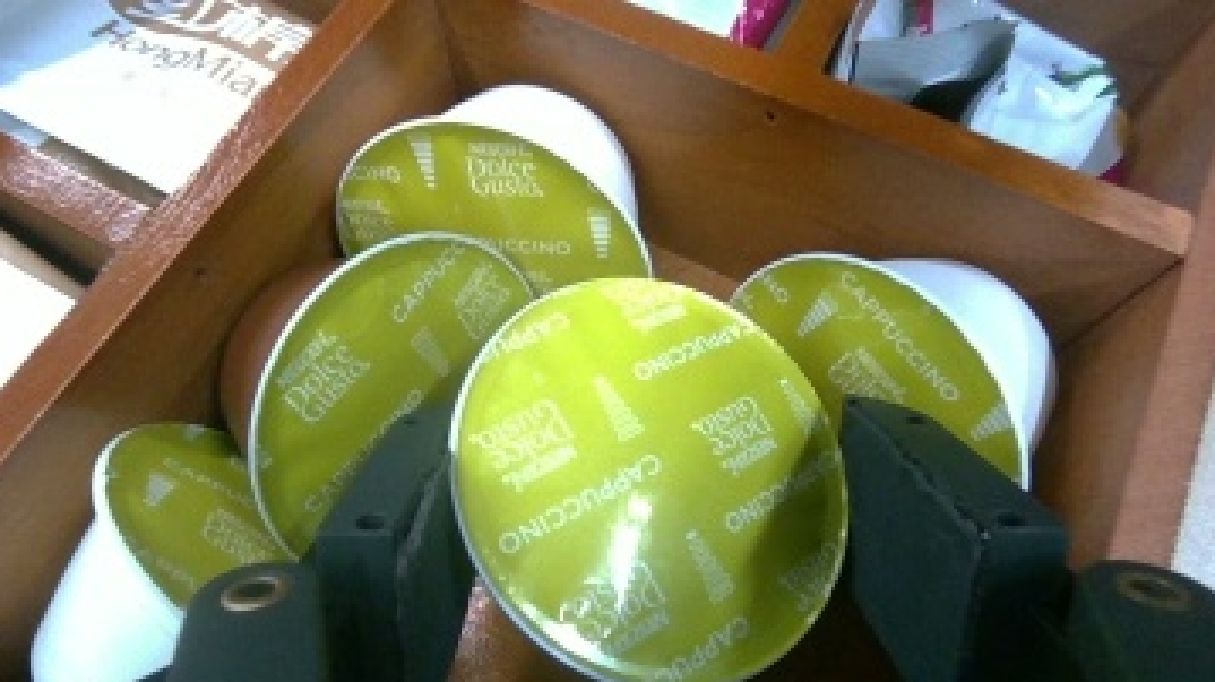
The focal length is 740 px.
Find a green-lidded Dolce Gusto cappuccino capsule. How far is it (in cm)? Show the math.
Location: (649, 490)
Opposite edges: (497, 334), (799, 636)
Apparent size = √((799 - 497)² + (636 - 334)²) = 427 px
True size ≈ 4.9 cm
Distance = focal length × true size / apparent size = 740 × 4.9 / 427 = 8.5 cm
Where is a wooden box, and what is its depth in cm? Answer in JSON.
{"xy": [789, 164], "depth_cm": 11.7}
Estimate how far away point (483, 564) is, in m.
0.079
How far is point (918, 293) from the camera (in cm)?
9.3
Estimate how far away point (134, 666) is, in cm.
8.2
